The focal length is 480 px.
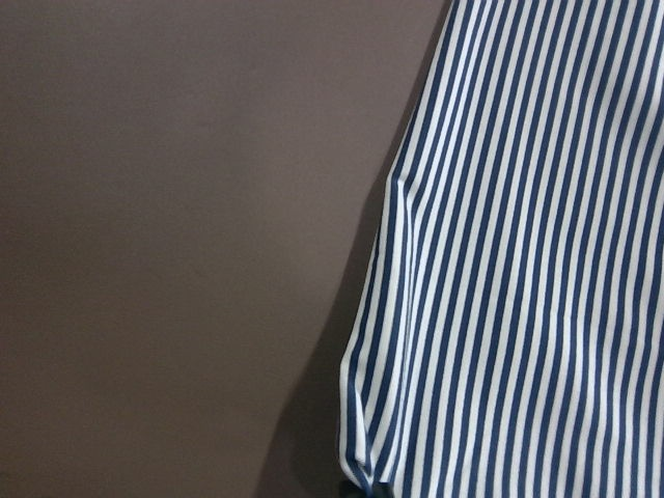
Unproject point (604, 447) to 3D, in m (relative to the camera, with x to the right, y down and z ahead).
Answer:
(0.113, 0.082, 0.200)

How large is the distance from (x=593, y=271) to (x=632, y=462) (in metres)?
0.081

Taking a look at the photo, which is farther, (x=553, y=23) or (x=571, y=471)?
(x=553, y=23)

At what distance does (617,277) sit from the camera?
8.36 inches

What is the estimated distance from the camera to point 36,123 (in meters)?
0.216

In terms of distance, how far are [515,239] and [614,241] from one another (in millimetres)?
46

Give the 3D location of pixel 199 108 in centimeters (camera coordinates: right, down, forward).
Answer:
(-6.0, -6.4, 21.7)

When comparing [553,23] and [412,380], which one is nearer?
[412,380]

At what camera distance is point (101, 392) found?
200 mm

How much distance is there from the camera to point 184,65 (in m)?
0.220

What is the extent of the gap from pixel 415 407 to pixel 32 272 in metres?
0.172

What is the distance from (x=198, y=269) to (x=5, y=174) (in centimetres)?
9.7

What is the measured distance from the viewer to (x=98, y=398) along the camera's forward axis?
0.656 ft

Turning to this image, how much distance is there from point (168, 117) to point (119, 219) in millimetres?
50

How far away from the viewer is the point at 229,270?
207mm

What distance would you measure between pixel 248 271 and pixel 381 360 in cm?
6.7

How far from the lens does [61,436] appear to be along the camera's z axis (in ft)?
0.650

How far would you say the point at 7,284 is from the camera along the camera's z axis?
0.676 feet

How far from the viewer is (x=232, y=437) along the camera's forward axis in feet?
0.651

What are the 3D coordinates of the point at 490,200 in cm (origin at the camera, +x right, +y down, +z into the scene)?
(6.9, -2.2, 21.1)
